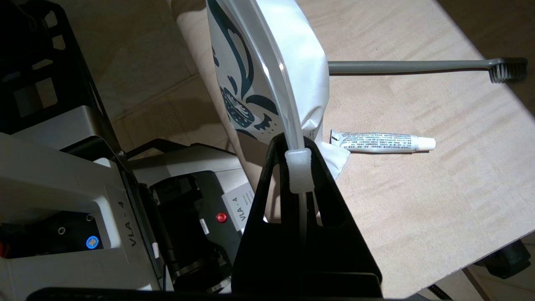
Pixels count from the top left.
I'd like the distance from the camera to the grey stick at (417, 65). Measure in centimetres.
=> It's about 21.3 centimetres away.
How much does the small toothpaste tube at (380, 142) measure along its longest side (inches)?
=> I'd say 3.0 inches.
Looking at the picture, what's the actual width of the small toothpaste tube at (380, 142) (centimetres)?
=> Approximately 1.5 centimetres.
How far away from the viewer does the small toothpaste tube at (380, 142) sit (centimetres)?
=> 19.6 centimetres, roughly.
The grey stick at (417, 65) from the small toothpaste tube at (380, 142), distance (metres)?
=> It comes to 0.074 metres.
